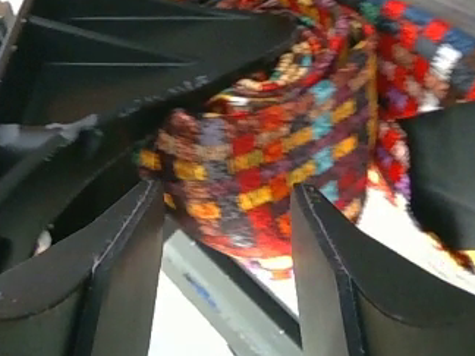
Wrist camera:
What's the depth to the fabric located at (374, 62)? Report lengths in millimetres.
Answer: 162
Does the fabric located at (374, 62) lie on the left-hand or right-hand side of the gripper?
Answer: right
